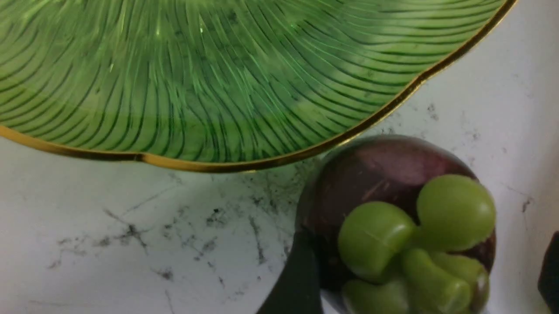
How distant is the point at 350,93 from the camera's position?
0.147 m

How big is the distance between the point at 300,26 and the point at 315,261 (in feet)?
0.322

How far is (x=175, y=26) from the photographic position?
15.4 cm

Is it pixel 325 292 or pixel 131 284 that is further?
pixel 131 284

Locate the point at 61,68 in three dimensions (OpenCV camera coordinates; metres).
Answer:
(-0.082, -0.035, 0.148)

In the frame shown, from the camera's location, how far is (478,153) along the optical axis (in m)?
0.159

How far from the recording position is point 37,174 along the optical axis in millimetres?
155

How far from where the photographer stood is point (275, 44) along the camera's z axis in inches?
6.04

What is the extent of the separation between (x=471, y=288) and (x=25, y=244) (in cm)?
15.5

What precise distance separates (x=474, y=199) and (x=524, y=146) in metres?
0.084

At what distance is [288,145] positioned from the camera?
144 millimetres

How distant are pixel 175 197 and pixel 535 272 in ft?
0.468

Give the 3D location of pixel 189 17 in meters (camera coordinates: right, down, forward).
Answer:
(-0.036, -0.057, 0.155)

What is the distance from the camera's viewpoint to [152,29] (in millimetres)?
153

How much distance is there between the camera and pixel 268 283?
15.4 cm

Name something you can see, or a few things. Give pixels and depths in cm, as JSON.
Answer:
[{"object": "purple mangosteen", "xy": [375, 174], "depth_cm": 10.7}]

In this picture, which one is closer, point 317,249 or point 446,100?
point 317,249
